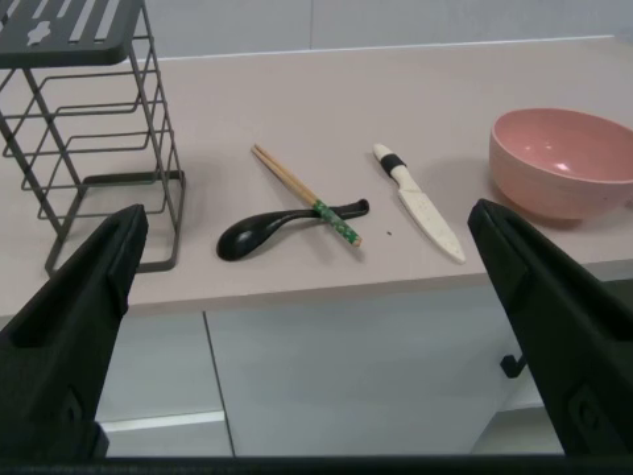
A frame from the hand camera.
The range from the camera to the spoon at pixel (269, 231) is 411 millimeters.
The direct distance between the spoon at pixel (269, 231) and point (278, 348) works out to 131 millimeters.
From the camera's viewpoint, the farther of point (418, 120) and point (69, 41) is point (418, 120).
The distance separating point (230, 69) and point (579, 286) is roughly 765 millimeters.
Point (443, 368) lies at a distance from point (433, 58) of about 574 millimeters.
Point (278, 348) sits 454 millimeters from the camera.
